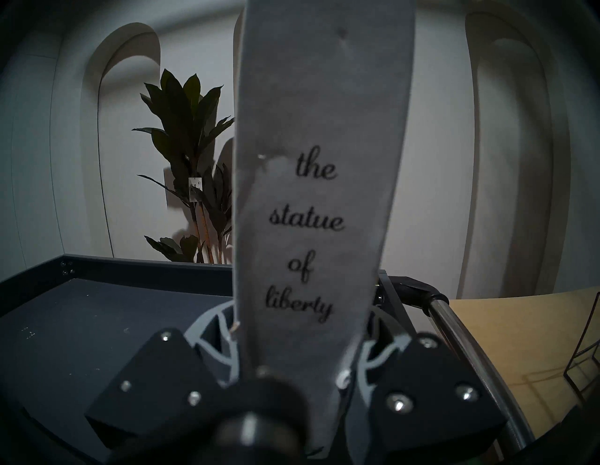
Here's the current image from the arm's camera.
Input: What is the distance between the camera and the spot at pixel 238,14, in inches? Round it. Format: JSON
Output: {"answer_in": 42}
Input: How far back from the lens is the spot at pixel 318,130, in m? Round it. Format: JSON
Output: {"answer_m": 0.06}
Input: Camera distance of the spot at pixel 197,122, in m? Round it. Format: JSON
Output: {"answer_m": 1.05}
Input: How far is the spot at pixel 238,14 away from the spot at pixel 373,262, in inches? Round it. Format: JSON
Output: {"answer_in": 64}
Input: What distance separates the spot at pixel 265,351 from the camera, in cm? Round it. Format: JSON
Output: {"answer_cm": 8}
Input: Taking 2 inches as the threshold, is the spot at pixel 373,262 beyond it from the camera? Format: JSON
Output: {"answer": true}
